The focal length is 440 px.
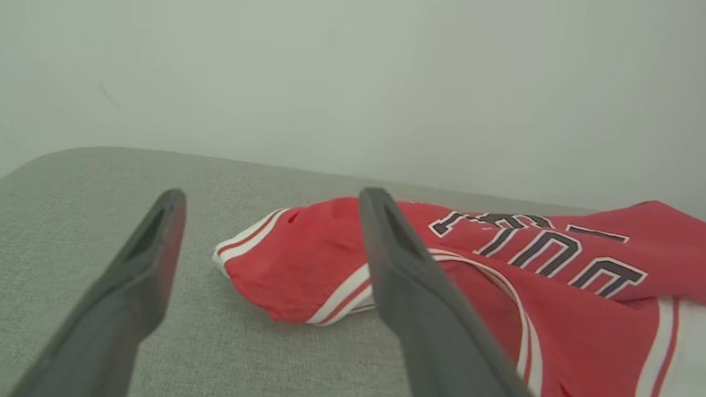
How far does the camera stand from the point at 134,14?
52.0cm

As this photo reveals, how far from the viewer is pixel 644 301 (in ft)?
1.005

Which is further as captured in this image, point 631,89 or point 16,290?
point 631,89

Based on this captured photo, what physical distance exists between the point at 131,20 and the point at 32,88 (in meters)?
0.190

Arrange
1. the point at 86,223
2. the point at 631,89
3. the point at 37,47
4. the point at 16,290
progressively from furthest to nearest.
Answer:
the point at 631,89
the point at 37,47
the point at 86,223
the point at 16,290

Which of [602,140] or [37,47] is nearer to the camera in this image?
[37,47]

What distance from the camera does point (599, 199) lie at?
2.340ft

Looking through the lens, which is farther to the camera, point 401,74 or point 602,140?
point 602,140

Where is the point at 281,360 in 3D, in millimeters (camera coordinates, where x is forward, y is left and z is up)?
(250, 40, -91)

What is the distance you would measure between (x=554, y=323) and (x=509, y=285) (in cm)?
3.1

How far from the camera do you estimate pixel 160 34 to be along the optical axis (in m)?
0.536

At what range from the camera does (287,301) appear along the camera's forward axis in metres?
0.246

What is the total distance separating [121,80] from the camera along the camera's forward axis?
1.831 feet

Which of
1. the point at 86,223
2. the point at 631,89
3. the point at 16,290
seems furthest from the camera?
the point at 631,89

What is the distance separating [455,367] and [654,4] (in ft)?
2.239

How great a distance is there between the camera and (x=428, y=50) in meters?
0.583

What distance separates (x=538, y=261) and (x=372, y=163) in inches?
14.54

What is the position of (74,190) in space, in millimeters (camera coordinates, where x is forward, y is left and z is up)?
(367, 255, 6)

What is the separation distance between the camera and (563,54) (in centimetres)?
60.5

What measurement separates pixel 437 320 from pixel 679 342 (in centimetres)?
28.7

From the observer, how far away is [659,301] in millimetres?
309

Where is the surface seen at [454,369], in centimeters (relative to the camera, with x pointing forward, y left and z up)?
(7.2, -1.5, -2.6)

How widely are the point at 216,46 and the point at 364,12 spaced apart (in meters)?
0.199
